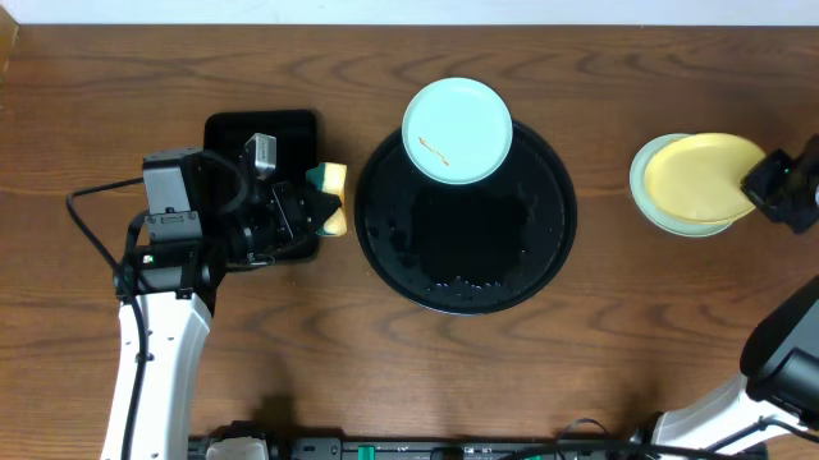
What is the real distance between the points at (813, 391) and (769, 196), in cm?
36.7
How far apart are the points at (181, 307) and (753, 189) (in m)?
0.713
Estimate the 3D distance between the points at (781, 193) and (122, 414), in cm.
76.3
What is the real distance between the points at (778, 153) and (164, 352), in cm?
77.1
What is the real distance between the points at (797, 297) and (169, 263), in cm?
53.7
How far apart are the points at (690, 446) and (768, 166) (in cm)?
38.8
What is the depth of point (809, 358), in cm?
47.2
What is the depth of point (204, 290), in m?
0.524
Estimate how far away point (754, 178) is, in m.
0.771
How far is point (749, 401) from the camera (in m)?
0.524
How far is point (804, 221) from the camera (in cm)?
75.6
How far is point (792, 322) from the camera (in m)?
0.475
